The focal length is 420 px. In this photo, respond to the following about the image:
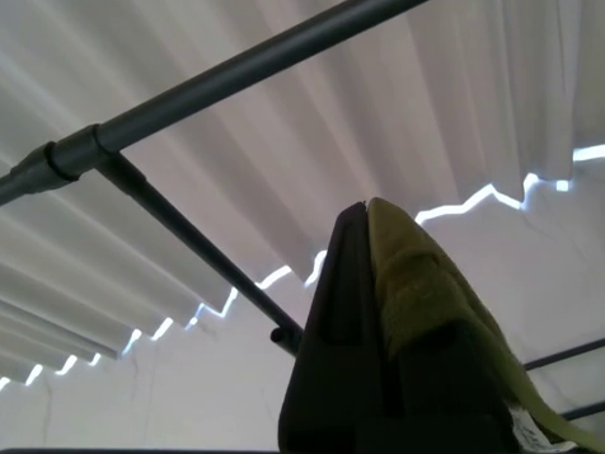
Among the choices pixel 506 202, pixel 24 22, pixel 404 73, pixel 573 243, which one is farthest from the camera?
pixel 506 202

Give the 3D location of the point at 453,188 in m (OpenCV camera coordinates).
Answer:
(0.530, -0.133, 1.399)

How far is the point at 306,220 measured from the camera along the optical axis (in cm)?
148.3

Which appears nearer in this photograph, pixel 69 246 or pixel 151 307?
pixel 69 246

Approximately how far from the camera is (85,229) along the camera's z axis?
134.2cm

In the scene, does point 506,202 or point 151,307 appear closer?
point 506,202

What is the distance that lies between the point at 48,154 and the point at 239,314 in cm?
135.5

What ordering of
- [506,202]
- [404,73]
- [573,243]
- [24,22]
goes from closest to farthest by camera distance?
1. [24,22]
2. [404,73]
3. [573,243]
4. [506,202]

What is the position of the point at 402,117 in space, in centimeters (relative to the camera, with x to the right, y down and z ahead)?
(29.5, -32.0, 118.2)

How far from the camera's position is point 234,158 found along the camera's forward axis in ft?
4.033

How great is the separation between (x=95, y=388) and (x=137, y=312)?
40.2 centimetres

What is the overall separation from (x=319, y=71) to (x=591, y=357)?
1040mm

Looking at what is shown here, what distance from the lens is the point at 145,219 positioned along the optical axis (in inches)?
54.03

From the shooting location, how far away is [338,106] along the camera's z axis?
1.117 metres

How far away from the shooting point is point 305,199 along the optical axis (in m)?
1.393

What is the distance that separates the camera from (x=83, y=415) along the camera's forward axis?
5.671 ft

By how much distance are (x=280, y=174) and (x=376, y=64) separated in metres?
0.447

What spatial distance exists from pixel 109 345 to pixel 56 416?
1.201ft

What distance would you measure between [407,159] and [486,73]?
34.5cm

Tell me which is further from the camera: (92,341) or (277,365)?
(92,341)

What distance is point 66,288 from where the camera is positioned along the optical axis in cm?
152.7

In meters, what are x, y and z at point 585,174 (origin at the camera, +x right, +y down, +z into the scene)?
(0.969, -0.179, 1.325)

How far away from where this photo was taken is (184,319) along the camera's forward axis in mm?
1733
